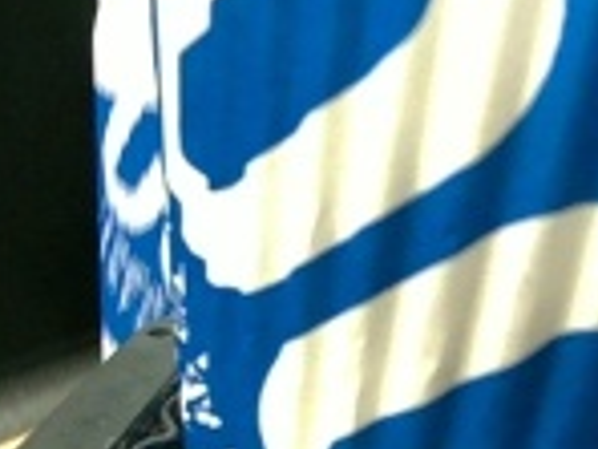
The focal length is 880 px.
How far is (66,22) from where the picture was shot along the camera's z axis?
4.888ft

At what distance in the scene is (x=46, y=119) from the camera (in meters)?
1.53

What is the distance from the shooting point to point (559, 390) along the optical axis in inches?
1.93

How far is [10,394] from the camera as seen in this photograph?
1692mm
